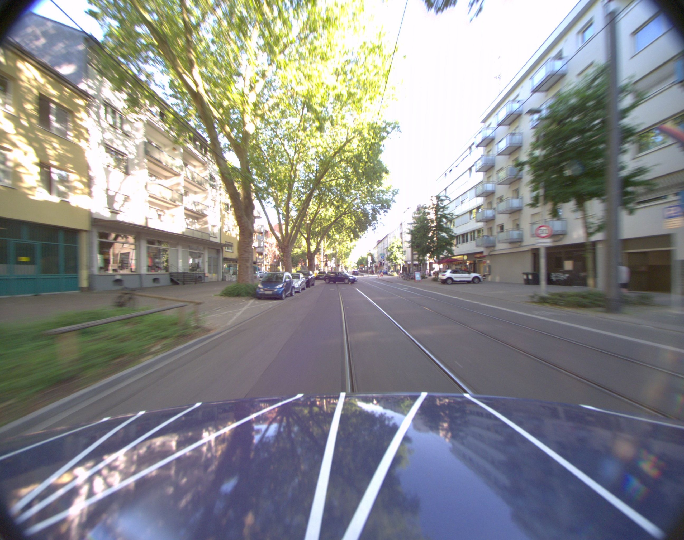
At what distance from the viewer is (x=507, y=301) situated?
39.7 ft

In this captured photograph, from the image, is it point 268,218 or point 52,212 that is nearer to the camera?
point 52,212

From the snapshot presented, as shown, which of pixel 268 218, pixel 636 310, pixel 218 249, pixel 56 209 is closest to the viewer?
pixel 636 310

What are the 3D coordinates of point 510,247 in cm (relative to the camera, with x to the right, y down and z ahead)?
(1566, -232, 2250)

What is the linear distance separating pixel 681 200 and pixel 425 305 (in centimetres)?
1146

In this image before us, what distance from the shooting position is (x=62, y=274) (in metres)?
14.2

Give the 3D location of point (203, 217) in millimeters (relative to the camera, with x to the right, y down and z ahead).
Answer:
(-16169, -6371, 27718)

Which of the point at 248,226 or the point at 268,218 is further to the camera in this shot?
the point at 268,218

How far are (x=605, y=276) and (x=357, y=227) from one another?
3855 cm

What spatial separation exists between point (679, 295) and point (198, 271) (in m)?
35.8

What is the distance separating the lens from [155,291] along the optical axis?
17.3m

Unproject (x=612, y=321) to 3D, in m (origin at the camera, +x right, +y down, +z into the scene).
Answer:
(8.45, 1.53, 7.54)

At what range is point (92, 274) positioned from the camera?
15.6 m

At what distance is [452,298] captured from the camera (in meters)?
13.4

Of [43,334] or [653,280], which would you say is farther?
[653,280]

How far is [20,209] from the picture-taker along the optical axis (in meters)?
12.1

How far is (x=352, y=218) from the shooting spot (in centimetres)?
4279

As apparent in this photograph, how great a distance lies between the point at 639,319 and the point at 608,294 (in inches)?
38.5

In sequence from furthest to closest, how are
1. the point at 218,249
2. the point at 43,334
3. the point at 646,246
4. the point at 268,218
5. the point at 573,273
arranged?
1. the point at 218,249
2. the point at 268,218
3. the point at 573,273
4. the point at 646,246
5. the point at 43,334

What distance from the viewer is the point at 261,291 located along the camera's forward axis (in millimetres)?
12815

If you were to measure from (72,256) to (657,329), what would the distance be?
88.2ft

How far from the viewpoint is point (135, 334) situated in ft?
18.8

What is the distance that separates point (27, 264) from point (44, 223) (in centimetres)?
232
